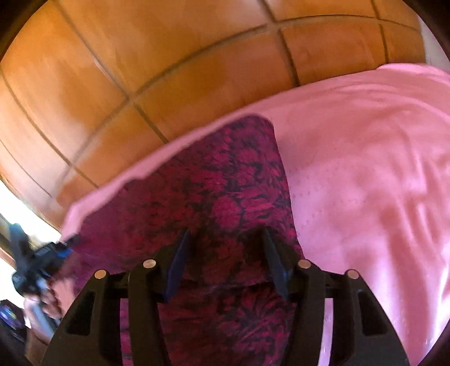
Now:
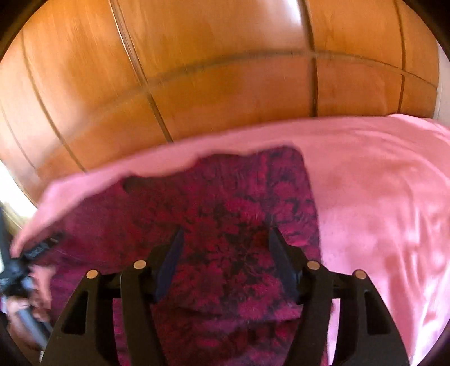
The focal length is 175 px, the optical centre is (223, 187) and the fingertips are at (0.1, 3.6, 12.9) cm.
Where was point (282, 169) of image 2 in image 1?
[245, 137]
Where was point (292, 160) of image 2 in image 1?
[256, 126]
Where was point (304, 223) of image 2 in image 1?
[268, 186]
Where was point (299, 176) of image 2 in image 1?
[263, 140]
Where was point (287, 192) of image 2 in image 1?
[250, 158]
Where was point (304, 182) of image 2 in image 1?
[269, 145]
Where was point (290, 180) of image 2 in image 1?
[254, 146]
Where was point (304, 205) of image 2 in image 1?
[268, 167]
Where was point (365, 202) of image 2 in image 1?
[351, 154]
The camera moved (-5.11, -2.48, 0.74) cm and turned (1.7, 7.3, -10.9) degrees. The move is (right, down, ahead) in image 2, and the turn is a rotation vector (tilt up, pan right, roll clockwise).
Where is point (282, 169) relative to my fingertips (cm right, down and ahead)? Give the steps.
Same point in image 1: (245, 137)
Lens distortion: small
Corrected for the turn = (245, 137) rotated by (-1.7, -7.3, 10.9) degrees = (231, 146)
Disparity in x = 231 − 282 = -51 px
Pixels from centre = 231 − 223 = 8 px
Depth = (focal length × move right − pixels from centre × move ahead) ÷ disparity = (175 × (-5.11) − 8 × 0.74) ÷ (-51) = (-894.25 − 5.92) ÷ (-51) = -900.17 ÷ (-51) = 17.7 cm
Right of the camera ≈ 6.3 cm
Down from the camera ≈ -1.9 cm
From the fingertips = (right, down, depth) − fingertips = (6.3, -1.9, 17.7) − (0.1, 3.6, 12.9) = (6.2, -5.5, 4.8) cm
Is that point where the fingertips would close? no
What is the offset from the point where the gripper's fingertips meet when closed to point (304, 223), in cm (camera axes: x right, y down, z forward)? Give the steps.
Same point in image 1: (268, 186)
Lens distortion: too large to triangulate
Estimated depth ≈ 14.3 cm
Right of the camera ≈ 7.4 cm
Down from the camera ≈ 3.3 cm
From the fingertips = (right, down, depth) − fingertips = (7.4, 3.3, 14.3) − (0.1, 3.6, 12.9) = (7.3, -0.3, 1.4) cm
Is that point where the fingertips would close? no
